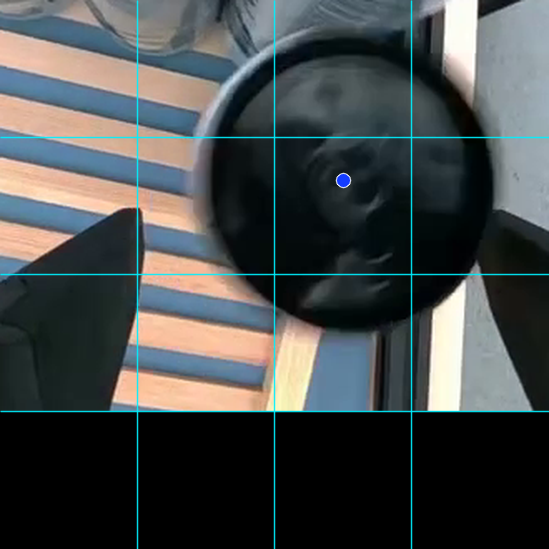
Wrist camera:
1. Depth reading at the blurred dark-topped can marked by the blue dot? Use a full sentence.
The z-distance from the camera to the blurred dark-topped can marked by the blue dot is 95 mm.
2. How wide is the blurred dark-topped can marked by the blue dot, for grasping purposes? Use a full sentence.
A gripper closing on the blurred dark-topped can marked by the blue dot needs an opening of about 50 mm.
